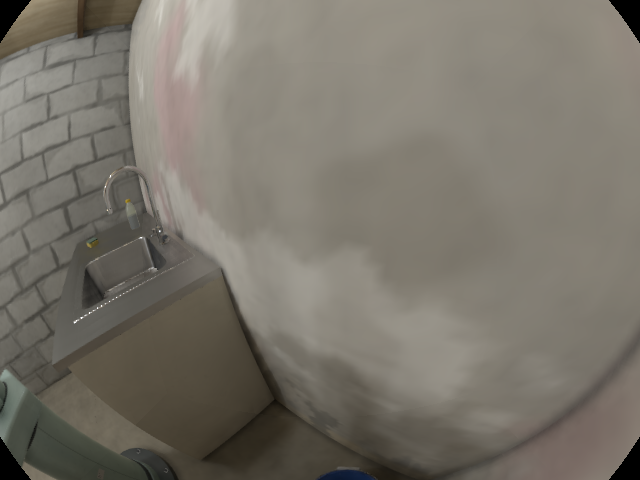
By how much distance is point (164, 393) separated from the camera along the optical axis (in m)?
0.505

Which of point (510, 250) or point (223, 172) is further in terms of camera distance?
point (223, 172)

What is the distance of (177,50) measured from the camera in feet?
1.291

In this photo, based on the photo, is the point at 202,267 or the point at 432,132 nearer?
the point at 432,132

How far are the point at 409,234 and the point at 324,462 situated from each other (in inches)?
45.31

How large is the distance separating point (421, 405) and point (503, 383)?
187mm

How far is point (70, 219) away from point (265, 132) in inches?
66.36

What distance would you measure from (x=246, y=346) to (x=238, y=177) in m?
0.677

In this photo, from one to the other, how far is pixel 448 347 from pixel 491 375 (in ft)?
0.305

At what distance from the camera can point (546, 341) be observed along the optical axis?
0.518 ft

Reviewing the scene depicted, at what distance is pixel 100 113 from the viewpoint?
2.727 ft

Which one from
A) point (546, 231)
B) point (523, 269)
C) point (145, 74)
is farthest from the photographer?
point (145, 74)

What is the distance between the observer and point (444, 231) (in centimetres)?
21.5

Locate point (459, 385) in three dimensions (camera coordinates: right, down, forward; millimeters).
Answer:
(227, 237, 266)

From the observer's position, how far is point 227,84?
1.067ft

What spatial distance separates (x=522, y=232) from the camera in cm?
15.9

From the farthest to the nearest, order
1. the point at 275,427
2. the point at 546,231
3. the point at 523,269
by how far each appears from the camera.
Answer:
the point at 275,427 → the point at 523,269 → the point at 546,231

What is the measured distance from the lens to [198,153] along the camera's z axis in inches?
18.88

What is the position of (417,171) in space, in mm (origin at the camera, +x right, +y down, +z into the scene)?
(100, -70, 210)

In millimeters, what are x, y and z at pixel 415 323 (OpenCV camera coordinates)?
(133, 117, 282)

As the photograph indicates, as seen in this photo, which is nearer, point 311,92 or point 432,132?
point 432,132

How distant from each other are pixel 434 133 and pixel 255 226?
0.350 meters

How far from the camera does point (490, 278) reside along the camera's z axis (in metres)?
0.196
